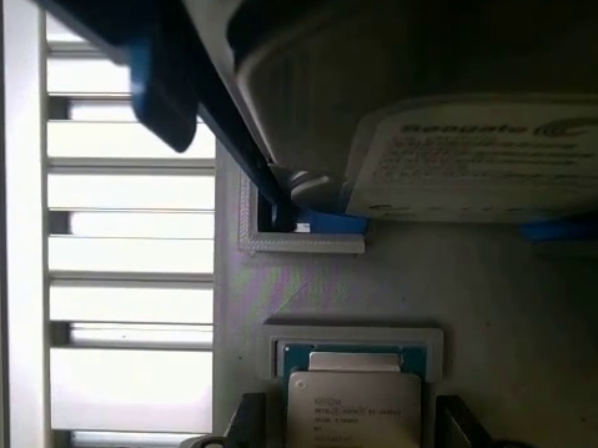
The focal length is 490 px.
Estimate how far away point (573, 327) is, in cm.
16.3
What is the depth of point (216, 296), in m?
0.167
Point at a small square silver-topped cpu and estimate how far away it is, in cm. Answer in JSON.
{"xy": [353, 422], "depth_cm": 15.3}
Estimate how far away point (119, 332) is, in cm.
17.7
